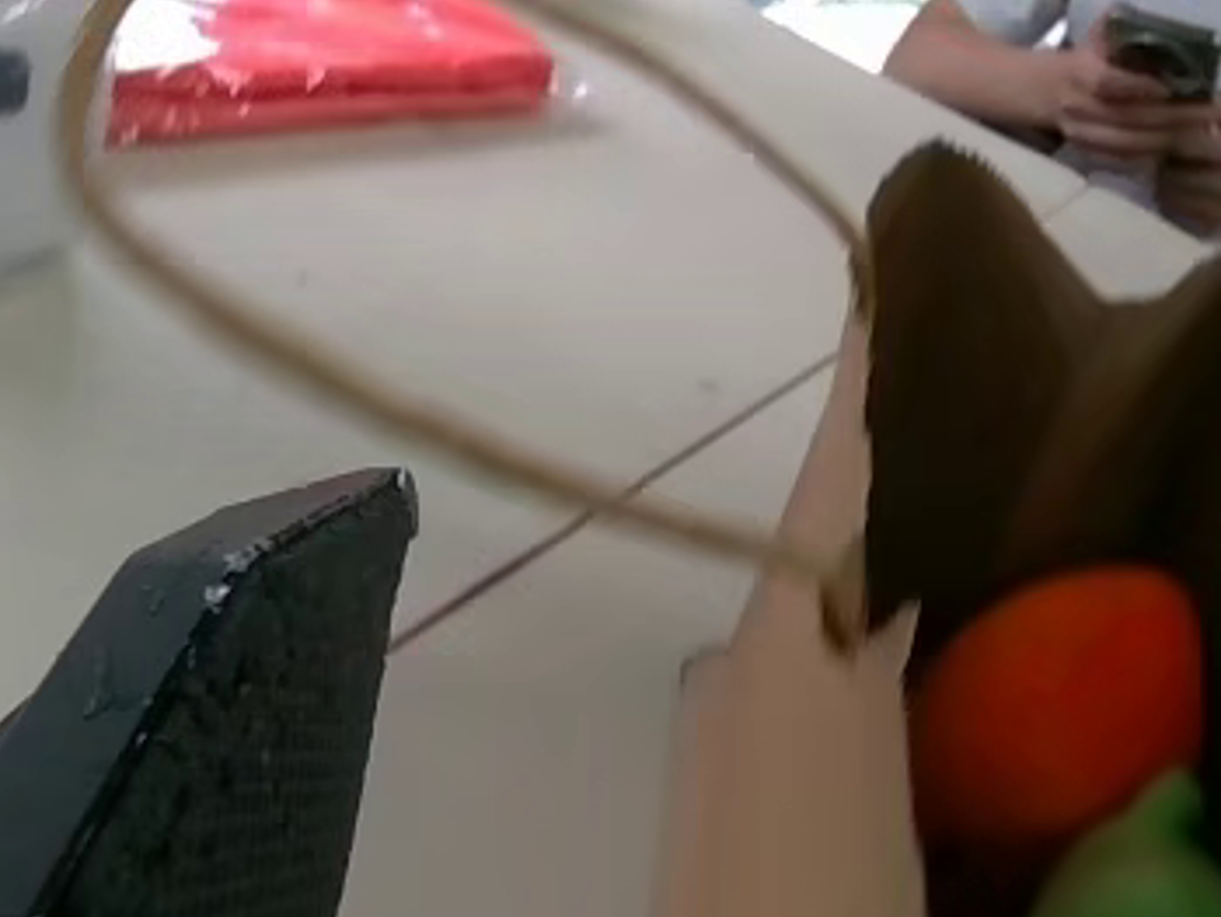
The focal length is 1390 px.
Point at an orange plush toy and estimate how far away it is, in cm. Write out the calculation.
Position in the image: (1058, 702)
Edges: (1051, 580), (1063, 837)
Size in the image = √((1063 − 1051)² + (837 − 580)²) = 257 px
Physical size ≈ 5.0 cm
Distance from the camera = focal length × physical size ÷ size in the image = 1390 × 5.0 ÷ 257 = 27.0 cm
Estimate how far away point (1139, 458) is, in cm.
29.2
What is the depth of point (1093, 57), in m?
0.954
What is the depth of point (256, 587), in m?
0.074
